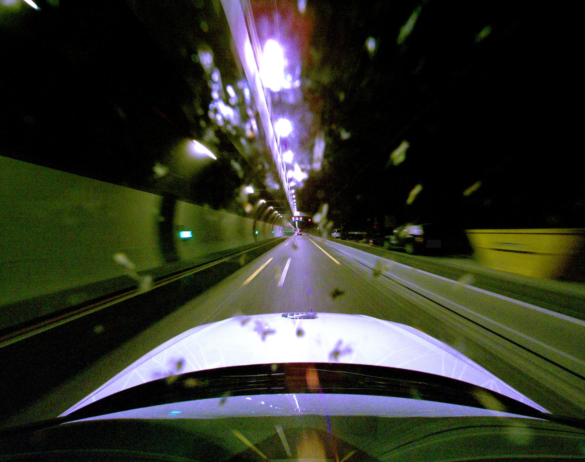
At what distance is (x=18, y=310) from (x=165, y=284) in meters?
2.75

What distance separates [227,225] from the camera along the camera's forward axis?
18.8 metres

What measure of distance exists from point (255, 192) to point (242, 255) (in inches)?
361

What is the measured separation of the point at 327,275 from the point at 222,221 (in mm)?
12414

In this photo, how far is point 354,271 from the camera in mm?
8244

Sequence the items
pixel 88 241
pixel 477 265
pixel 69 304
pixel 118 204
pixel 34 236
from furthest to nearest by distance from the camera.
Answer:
pixel 477 265, pixel 118 204, pixel 88 241, pixel 34 236, pixel 69 304

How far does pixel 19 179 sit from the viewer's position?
4.77 m

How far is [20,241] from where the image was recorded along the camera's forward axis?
15.9ft

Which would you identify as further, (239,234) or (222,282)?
(239,234)

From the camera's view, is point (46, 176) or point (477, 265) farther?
point (477, 265)

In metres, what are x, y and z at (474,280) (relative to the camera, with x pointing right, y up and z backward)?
(5.20, -1.48, -6.40)

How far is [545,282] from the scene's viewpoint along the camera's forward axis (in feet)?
20.2

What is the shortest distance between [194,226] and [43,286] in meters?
7.97

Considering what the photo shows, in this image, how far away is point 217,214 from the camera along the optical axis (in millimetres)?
16039

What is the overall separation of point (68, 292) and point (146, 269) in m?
3.01

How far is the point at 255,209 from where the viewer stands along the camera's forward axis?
2718 cm

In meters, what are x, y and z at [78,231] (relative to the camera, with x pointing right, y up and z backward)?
(-6.12, -0.05, -6.14)

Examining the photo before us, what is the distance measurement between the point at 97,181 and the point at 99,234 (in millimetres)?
1582

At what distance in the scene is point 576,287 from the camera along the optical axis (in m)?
5.53

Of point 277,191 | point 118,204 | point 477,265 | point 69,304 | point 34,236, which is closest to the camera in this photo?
point 69,304

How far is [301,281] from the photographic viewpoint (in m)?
6.77

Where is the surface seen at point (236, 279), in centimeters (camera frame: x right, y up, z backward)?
(-195, -160, -708)

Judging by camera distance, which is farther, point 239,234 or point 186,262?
point 239,234
